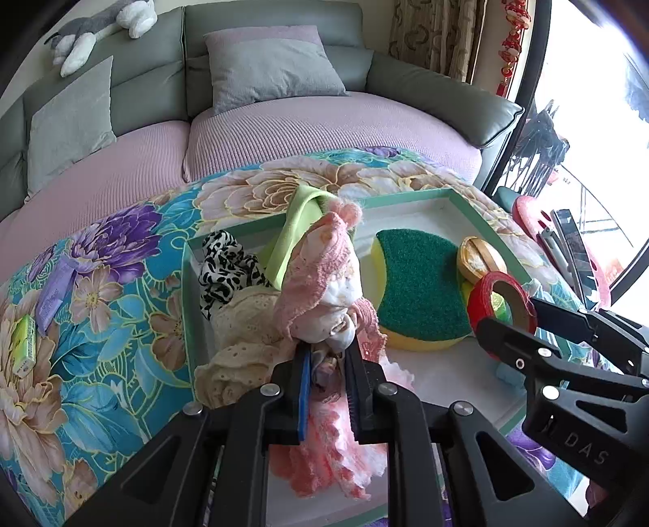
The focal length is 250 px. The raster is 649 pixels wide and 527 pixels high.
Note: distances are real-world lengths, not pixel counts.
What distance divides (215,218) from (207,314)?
5.61 inches

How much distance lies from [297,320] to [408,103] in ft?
3.06

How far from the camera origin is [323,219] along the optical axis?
107mm

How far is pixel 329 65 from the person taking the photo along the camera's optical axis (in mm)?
587

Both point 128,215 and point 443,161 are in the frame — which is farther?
point 443,161

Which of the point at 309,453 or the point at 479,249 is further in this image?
the point at 479,249

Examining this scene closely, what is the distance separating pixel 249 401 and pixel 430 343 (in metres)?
0.12

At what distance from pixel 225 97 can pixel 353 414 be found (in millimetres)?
733

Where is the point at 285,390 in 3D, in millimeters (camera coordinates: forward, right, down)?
(81, -13, 39)

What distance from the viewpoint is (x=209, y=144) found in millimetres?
403

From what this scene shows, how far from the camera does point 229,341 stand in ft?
0.40

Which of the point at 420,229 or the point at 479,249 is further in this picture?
the point at 420,229

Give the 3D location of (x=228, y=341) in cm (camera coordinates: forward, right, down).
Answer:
(12.1, -5.0, 3.3)

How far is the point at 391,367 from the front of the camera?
13.4 centimetres

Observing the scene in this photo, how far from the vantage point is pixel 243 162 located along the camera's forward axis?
0.36 m

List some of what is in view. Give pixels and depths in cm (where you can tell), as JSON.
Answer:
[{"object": "roll", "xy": [481, 292], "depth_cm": 12.6}, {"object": "green-rimmed white tray", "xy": [464, 206], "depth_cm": 24.5}, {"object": "tissue pack", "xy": [24, 345]}, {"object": "pink towel", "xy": [325, 446], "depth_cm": 8.4}, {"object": "zebra scrunchie", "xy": [223, 268], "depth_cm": 15.1}]

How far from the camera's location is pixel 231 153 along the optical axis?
373mm

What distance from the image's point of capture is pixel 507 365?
145mm
